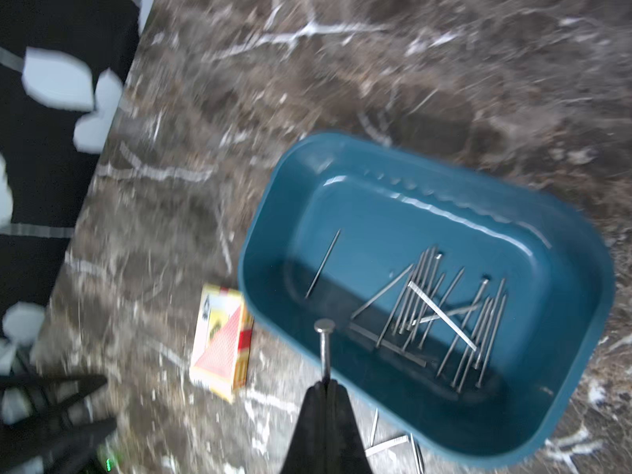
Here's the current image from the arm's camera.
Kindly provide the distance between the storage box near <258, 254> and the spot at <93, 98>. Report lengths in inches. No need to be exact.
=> About 19 in apart.
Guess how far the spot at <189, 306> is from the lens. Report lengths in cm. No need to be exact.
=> Roughly 35 cm from the viewpoint.
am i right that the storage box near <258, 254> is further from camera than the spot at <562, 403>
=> Yes
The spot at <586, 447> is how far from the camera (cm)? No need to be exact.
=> Its depth is about 18 cm.
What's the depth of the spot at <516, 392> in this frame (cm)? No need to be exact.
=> It's 19 cm away.
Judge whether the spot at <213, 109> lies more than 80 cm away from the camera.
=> No
